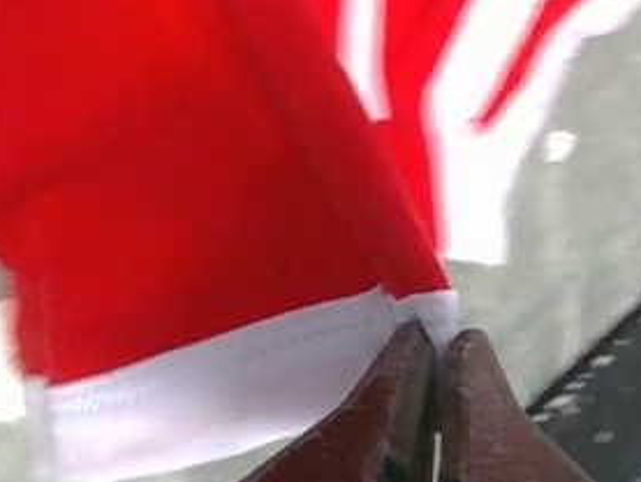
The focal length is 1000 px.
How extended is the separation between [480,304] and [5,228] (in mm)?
146

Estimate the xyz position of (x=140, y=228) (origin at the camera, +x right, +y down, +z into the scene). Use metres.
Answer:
(-0.039, -0.003, 0.230)

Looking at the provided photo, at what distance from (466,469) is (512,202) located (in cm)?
23.1

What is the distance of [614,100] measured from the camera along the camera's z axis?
32.4 cm

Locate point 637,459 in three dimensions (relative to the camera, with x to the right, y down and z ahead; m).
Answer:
(0.120, 0.083, 0.366)

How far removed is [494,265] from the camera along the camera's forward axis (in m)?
0.314

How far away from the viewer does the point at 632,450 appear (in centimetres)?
36.4

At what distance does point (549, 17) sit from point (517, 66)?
1.9 cm

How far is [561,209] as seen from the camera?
323mm

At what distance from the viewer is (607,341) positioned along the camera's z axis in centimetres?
34.9

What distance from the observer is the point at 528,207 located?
0.317 metres

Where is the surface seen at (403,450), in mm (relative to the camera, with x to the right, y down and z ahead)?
(8, 20, 97)

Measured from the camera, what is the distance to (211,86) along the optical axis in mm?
230

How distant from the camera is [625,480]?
366mm

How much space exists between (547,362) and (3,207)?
0.606 ft

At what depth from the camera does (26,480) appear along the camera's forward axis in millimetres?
259
